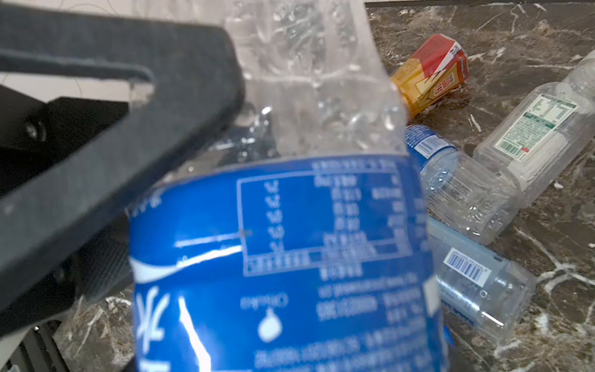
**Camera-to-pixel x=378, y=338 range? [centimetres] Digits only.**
6

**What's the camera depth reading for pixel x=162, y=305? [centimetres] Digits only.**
6

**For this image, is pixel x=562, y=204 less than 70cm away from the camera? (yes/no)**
Yes.

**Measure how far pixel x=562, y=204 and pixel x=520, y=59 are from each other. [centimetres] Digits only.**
18

